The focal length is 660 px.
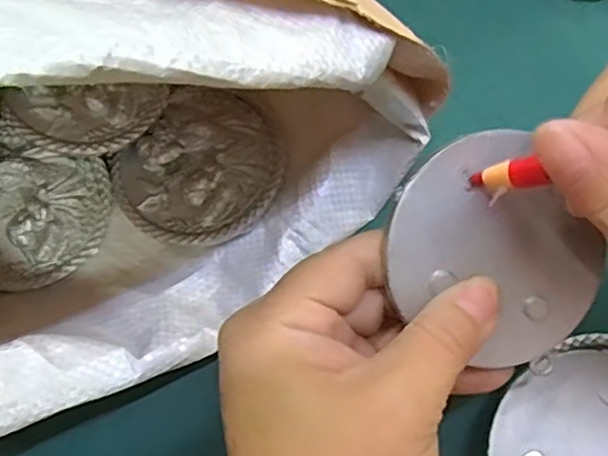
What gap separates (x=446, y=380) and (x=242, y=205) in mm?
122

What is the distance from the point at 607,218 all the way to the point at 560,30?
17.5cm

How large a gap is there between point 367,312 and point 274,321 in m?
0.038

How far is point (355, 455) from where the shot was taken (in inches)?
6.65

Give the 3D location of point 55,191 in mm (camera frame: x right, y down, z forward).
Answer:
(-103, -15, 271)

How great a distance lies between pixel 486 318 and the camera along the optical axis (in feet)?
0.658

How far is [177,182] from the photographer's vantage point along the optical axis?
27.9cm

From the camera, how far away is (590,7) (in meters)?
0.309

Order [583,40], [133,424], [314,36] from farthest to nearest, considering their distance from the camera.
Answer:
1. [583,40]
2. [133,424]
3. [314,36]

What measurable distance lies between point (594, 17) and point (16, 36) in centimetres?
27.5

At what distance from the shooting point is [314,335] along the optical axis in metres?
0.188

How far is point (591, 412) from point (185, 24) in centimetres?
19.2

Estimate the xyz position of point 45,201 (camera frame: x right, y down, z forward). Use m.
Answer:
(-0.106, -0.011, 0.269)

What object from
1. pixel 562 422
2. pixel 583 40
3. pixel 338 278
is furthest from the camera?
pixel 583 40

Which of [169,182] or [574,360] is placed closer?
[574,360]

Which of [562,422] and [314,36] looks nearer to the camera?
[314,36]

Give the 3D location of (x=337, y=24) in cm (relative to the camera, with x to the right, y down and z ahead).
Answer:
(1.0, -5.7, 18.6)

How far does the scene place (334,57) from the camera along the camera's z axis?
18.0 cm

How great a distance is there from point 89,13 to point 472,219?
0.425 feet

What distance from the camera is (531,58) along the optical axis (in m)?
0.306

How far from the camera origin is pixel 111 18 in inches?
5.32

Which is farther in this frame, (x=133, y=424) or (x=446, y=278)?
(x=133, y=424)

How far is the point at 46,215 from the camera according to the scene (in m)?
0.269
